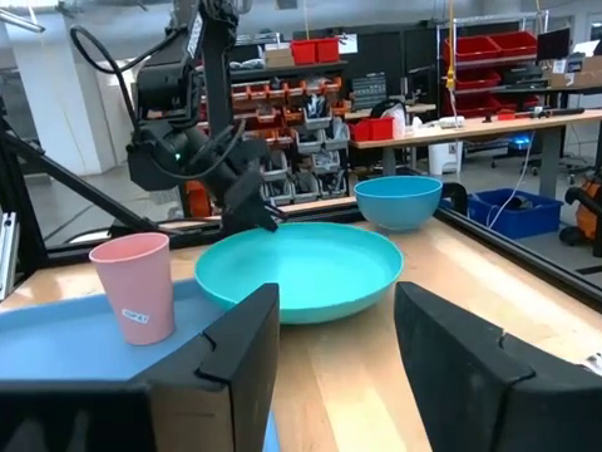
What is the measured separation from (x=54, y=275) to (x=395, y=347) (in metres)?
0.567

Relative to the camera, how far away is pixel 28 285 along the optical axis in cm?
63.2

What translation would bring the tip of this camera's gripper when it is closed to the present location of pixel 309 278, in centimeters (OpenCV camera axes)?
(0.1, 4.8, 41.5)

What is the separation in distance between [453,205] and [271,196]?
1707 mm

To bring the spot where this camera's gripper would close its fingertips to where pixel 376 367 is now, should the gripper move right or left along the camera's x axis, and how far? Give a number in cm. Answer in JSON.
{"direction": "right", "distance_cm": 6.1}

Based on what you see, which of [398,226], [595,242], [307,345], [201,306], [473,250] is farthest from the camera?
[595,242]

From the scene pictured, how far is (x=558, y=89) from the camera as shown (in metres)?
3.393

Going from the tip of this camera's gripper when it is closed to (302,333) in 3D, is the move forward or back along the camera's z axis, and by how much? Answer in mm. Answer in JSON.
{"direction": "forward", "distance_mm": 331}

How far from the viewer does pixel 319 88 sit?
2.288 metres

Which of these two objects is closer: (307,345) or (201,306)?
(307,345)

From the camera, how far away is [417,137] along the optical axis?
2.367 meters

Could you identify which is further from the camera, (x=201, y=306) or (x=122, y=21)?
(x=122, y=21)

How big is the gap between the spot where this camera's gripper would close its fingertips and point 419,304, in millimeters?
26

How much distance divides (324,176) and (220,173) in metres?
1.952

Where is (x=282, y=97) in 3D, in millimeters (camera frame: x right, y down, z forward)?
(-103, -723, 2282)

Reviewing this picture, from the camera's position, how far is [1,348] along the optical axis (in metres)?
0.457

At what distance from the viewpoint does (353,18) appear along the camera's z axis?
14.747ft

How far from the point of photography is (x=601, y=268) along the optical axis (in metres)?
2.235

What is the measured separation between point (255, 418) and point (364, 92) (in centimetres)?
454.0

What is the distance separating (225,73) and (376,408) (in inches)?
22.97

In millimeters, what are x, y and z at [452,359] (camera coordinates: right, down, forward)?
(28, 25, 74)

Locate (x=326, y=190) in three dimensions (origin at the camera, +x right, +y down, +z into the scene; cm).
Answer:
(15.7, -21.8, 249.4)

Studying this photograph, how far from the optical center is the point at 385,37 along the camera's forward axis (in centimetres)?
431.5

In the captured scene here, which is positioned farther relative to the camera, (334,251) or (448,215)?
(448,215)

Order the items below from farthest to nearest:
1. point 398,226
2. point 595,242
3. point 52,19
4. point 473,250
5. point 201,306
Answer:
point 52,19 → point 595,242 → point 398,226 → point 473,250 → point 201,306

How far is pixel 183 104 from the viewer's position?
1.664 ft

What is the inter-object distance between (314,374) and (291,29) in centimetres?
470.4
